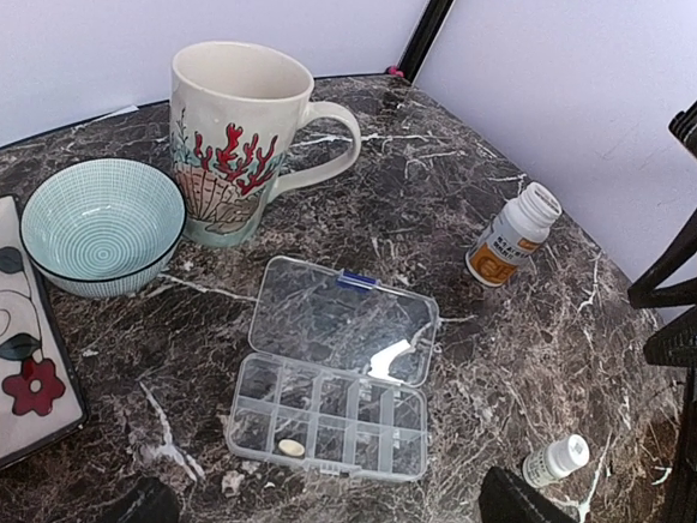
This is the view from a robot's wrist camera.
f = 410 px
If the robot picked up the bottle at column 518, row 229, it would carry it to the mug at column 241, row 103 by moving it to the left in the frame.
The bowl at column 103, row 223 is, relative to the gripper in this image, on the left.
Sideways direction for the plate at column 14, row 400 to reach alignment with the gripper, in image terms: right.
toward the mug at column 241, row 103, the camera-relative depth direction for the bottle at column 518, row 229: closer
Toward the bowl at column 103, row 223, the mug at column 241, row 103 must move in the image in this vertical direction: down.
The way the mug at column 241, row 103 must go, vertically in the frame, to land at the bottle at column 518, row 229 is down.
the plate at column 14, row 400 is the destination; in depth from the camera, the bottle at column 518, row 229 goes closer
